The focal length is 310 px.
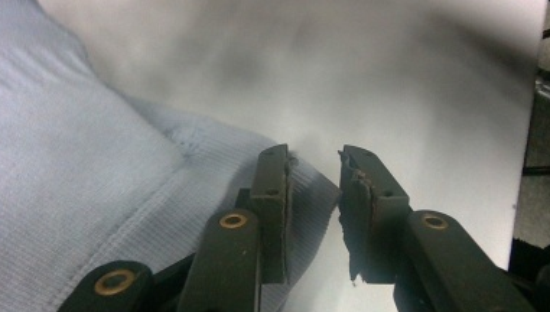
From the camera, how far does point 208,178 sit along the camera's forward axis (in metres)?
0.101

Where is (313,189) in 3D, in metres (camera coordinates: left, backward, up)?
(-0.014, -0.110, -0.012)

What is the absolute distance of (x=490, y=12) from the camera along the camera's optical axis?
0.185 m

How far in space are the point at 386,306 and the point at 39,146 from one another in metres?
0.133

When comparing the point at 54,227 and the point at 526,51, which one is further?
the point at 526,51

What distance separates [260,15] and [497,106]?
13.4 centimetres

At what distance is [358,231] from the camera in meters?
0.083

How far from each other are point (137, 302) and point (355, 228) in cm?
5.7

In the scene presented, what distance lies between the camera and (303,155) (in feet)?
0.459

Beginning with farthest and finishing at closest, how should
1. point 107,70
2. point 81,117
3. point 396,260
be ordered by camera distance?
point 107,70 > point 81,117 > point 396,260

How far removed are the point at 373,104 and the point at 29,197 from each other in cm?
13.8

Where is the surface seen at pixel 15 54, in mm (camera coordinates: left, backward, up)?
(101, -126, 40)

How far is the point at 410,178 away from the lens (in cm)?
14.2

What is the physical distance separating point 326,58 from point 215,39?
0.056 meters

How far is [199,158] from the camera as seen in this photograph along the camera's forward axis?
113 mm

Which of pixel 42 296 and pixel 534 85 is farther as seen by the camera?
pixel 534 85

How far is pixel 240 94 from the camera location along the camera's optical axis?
0.147 m

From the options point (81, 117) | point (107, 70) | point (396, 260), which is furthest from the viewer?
point (107, 70)

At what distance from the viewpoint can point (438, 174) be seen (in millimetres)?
144

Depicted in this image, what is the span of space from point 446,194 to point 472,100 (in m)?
0.057

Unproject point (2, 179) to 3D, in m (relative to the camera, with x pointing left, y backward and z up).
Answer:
(0.075, -0.088, -0.007)

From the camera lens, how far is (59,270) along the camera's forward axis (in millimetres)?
89

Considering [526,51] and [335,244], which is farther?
[526,51]
